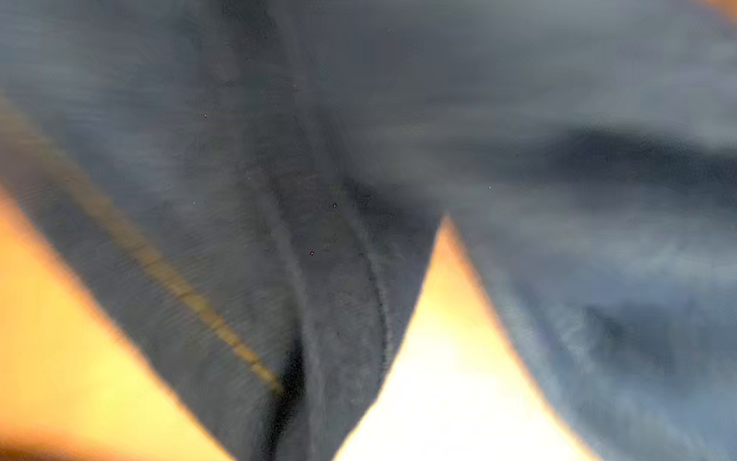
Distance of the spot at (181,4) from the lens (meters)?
0.107 m

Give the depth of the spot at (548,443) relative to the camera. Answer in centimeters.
15.2 cm

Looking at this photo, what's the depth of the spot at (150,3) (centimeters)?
10.6 cm

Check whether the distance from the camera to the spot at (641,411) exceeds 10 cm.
yes

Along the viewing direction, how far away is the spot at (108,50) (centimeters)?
10.6 cm

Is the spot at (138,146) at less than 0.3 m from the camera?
yes

